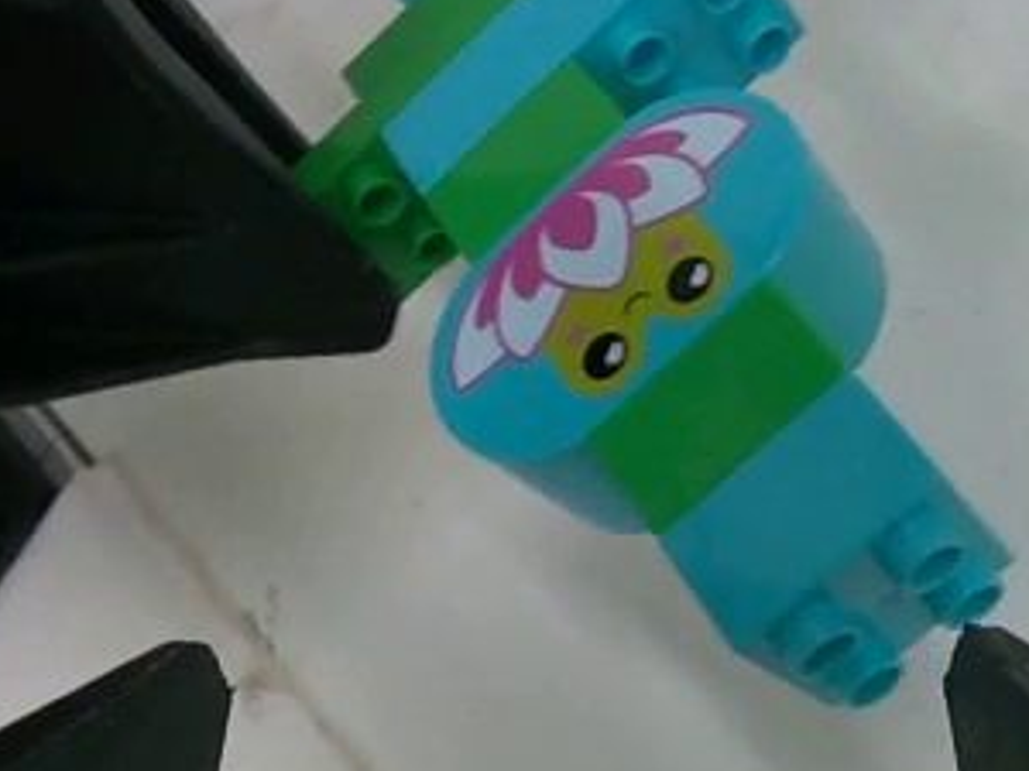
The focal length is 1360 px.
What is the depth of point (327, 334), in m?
0.227
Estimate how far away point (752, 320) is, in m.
0.170
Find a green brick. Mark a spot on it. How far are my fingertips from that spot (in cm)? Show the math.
Where the fingertips would meet: pixel (583, 664), depth: about 14.9 cm
Green brick: pixel (756, 368), depth: about 16.7 cm
Ahead = object depth - fingertip depth = 16.7 - 14.9 = 1.8 cm
Right of the fingertips: about 2.1 cm
Down from the fingertips: about -3.4 cm
Total distance = sqrt(ahead^2 + right^2 + down^2) = sqrt(1.8^2 + 2.1^2 + (-3.4)^2) = 4.4 cm
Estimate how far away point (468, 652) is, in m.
0.299
